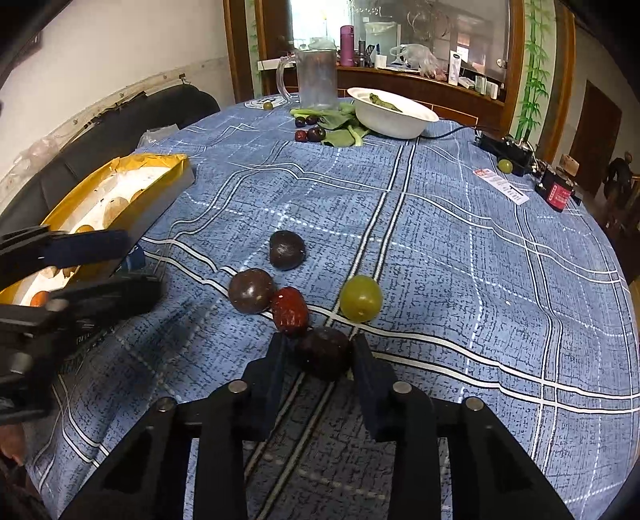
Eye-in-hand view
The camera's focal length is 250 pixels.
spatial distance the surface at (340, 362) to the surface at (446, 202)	7.7 in
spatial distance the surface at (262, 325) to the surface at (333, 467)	3.4 in
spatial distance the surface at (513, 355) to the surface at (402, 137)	13.1 in
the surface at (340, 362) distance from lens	4.4 in
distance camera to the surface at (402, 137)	12.5 in
